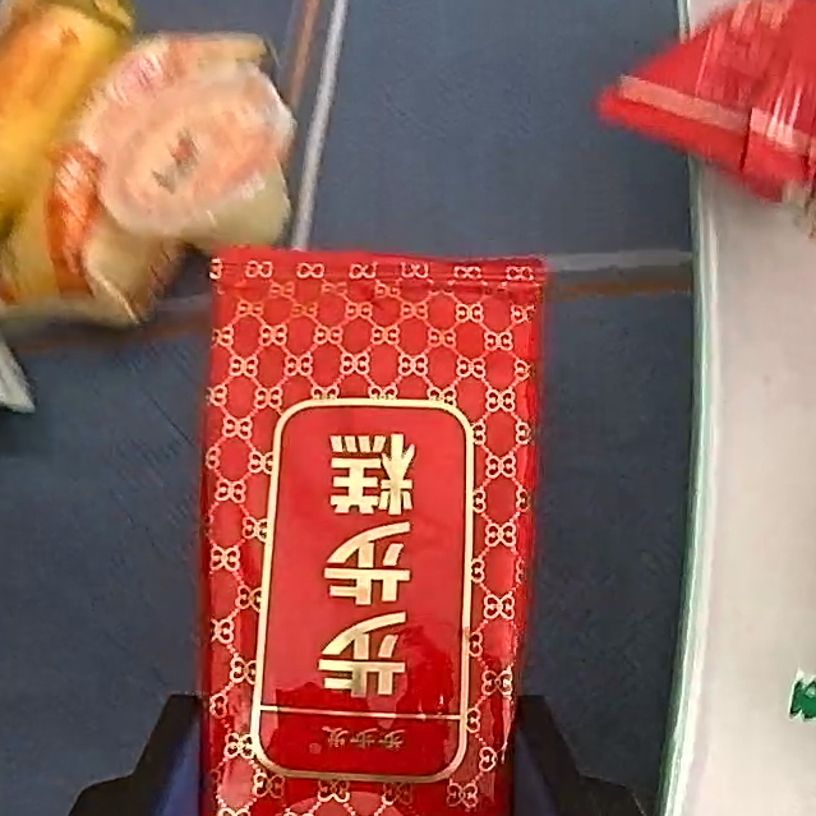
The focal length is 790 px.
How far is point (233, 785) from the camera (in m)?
0.11
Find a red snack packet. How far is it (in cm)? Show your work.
Pixel: (370, 406)
Endpoints: (206, 586), (526, 596)
Span in the image = sqrt((526 - 206)^2 + (596 - 586)^2) = 320 px
Real span: about 4.8 cm
Distance from the camera = focal length * real span / span in the image = 790 * 4.8 / 320 = 11.8 cm
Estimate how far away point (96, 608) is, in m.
0.18
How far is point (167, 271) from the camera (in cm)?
19.1
